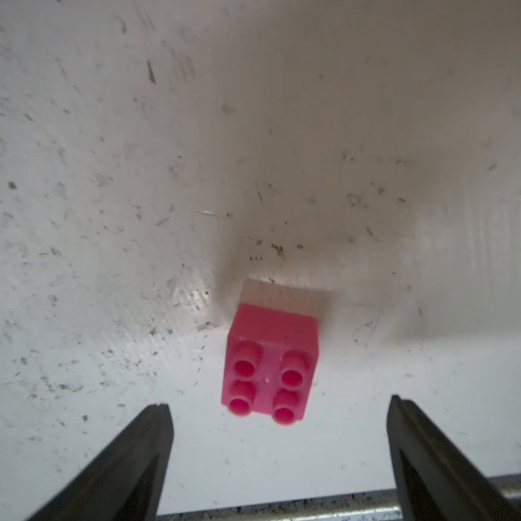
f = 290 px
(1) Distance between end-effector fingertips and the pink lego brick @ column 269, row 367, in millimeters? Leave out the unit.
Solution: 17
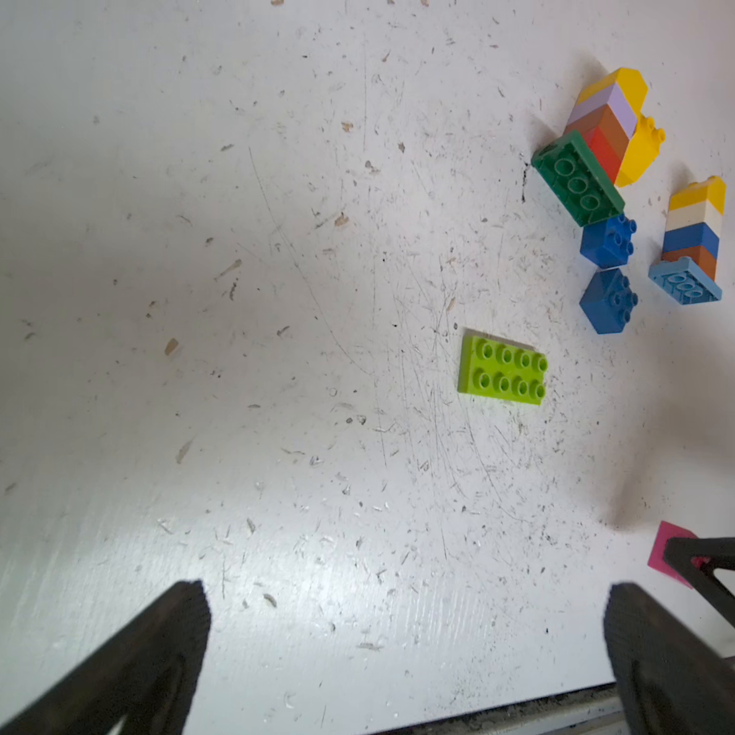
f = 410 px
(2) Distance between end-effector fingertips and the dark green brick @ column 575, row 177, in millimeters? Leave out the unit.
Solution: 270
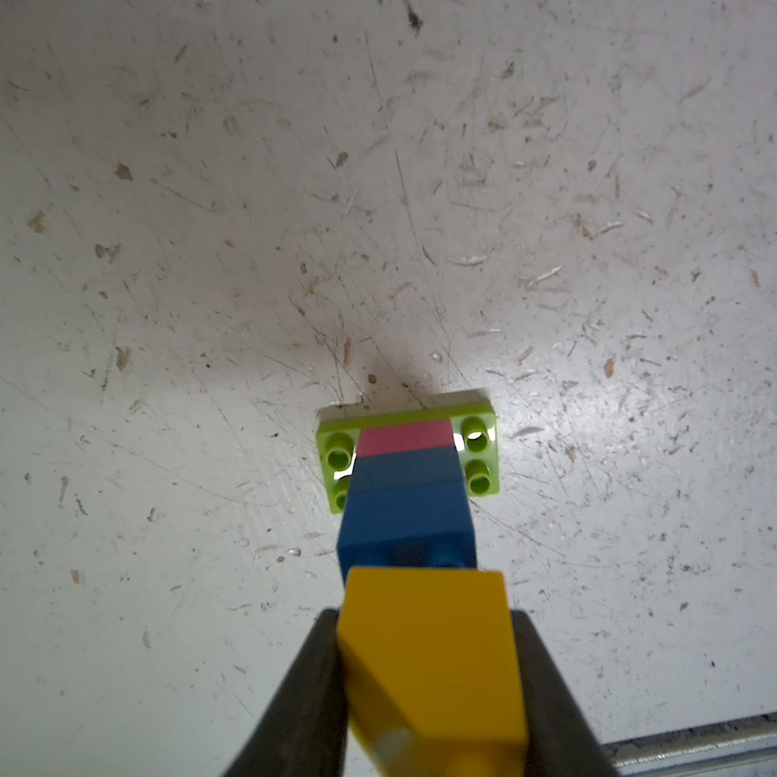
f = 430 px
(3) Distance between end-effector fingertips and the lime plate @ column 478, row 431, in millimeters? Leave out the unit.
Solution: 70
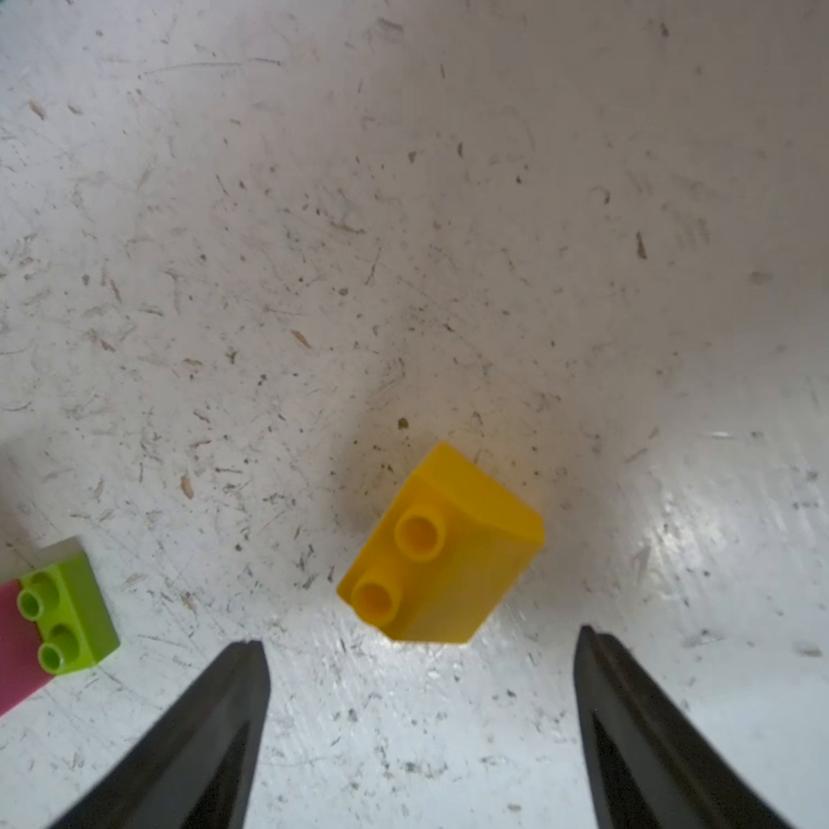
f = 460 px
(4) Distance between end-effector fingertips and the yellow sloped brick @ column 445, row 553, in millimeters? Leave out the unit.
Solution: 24
